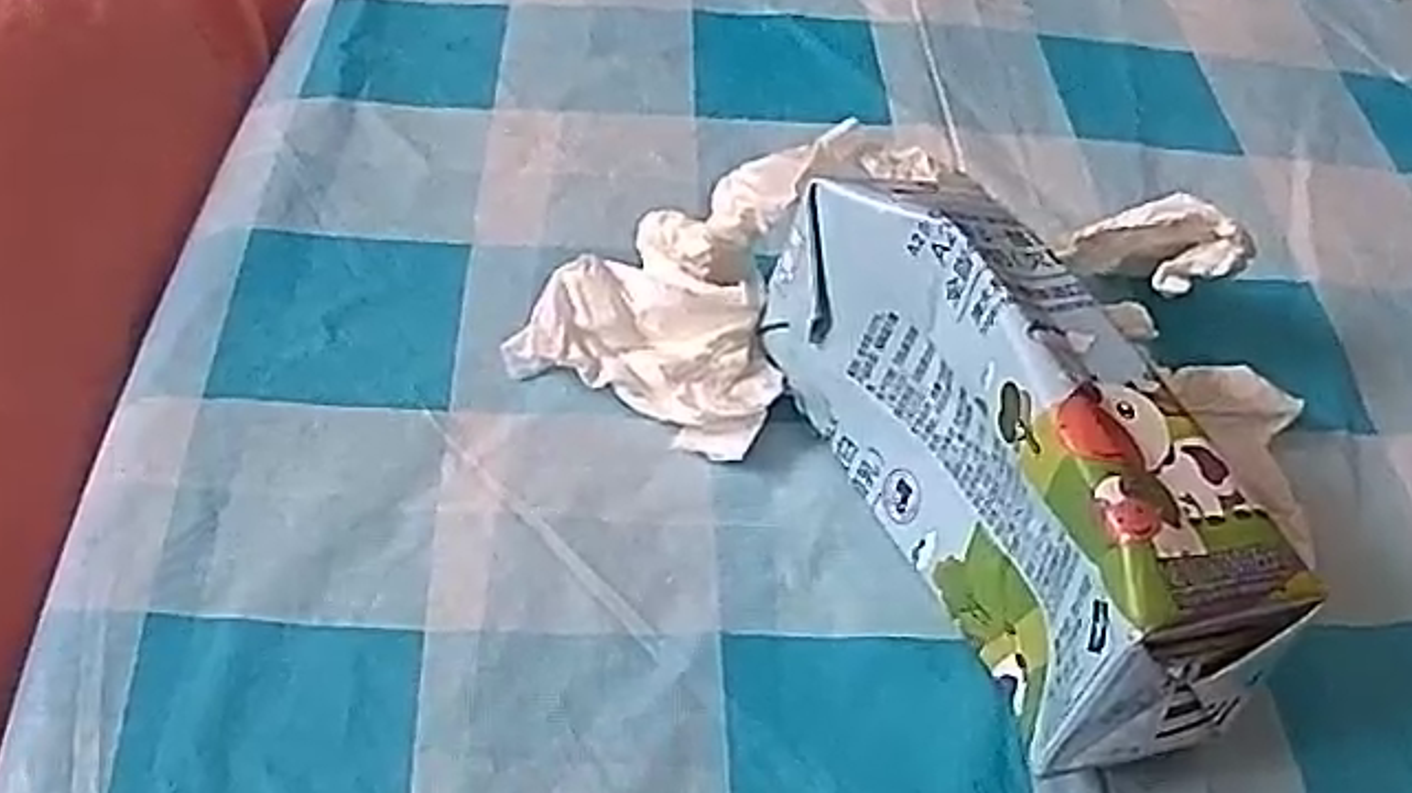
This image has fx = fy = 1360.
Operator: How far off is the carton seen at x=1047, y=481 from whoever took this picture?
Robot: ~229 mm
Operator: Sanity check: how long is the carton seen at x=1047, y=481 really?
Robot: ~126 mm
